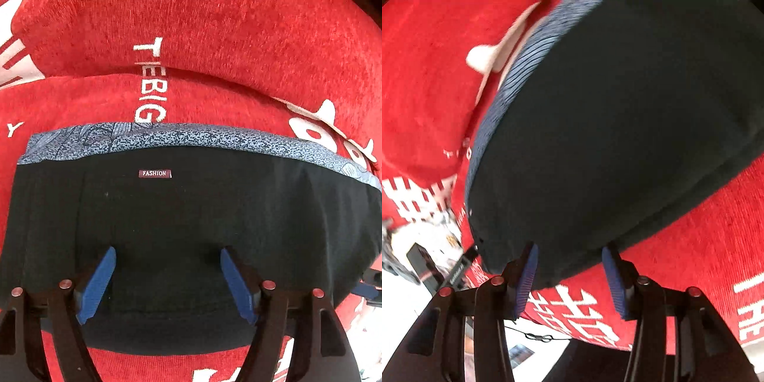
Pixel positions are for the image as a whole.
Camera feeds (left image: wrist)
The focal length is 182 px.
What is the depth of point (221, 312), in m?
0.12
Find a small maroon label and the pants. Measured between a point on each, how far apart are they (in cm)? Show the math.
Small maroon label: pixel (154, 173), depth ~ 16.0 cm
Pants: pixel (182, 223), depth ~ 14.6 cm
Offset in the image plane ~ 4.8 cm
Depth offset = 16.0 - 14.6 = 1.4 cm
Distance = sqrt(offset in the image plane**2 + depth offset**2) = sqrt(4.8**2 + 1.4**2) = 5.0 cm
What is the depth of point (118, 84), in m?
0.22
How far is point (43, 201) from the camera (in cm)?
15.0
